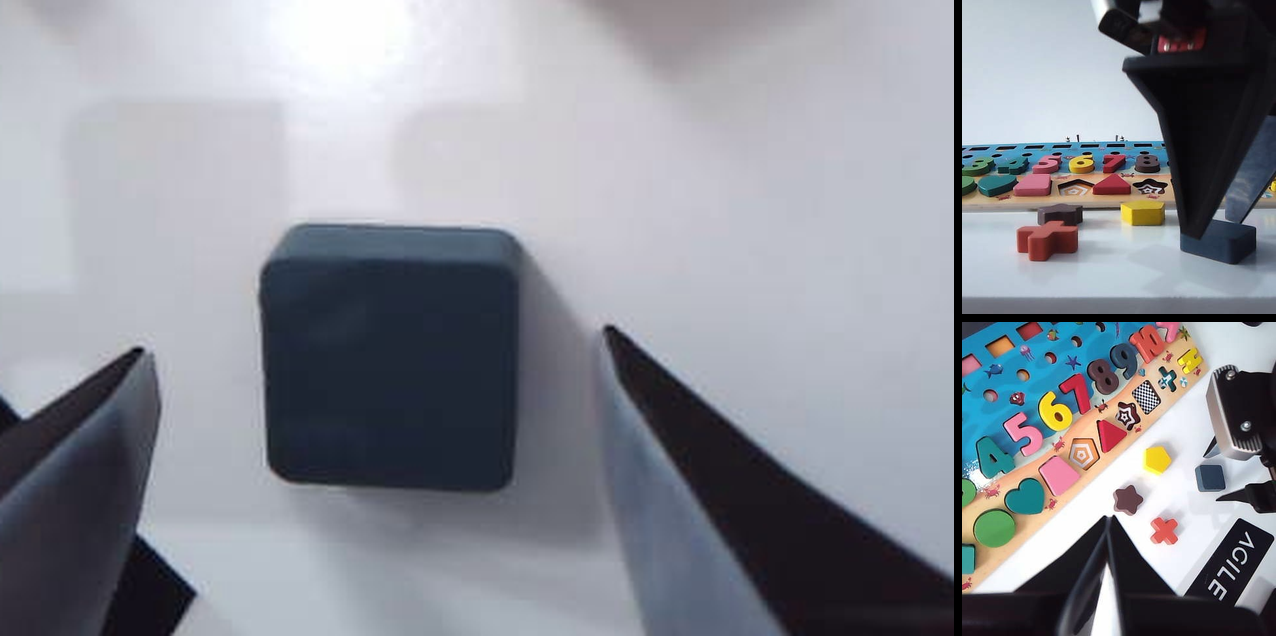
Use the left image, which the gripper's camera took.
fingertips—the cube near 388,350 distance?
0.004 m
